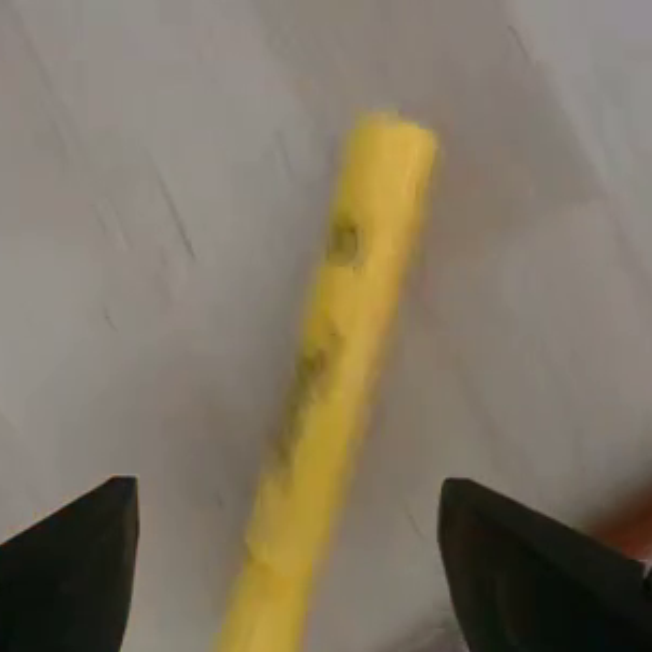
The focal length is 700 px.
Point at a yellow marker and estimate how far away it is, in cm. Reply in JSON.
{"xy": [390, 149], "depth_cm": 13.1}
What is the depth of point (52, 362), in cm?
15.9
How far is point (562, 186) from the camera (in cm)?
14.3
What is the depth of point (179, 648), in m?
0.161
